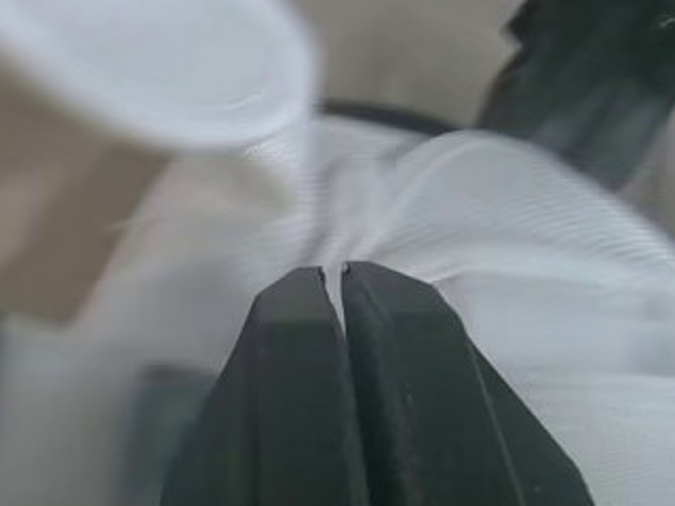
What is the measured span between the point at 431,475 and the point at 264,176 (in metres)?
0.05

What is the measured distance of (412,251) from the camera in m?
0.10

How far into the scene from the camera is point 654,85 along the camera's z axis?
0.655 feet

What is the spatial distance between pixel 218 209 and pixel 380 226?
0.068ft

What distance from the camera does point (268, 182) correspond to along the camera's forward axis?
0.346ft

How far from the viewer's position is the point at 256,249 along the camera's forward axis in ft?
0.33

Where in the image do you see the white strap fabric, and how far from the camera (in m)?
(515, 304), 0.102 m

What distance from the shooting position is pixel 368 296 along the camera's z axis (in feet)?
0.28

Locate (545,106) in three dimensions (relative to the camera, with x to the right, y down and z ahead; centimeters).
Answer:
(4.7, -3.4, 19.5)

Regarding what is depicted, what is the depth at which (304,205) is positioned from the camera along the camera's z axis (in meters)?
0.10

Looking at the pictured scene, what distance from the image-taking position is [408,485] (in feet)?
0.20

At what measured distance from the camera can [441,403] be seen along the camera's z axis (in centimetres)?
6.7

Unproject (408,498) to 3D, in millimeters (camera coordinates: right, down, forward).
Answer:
(5, 17, 60)
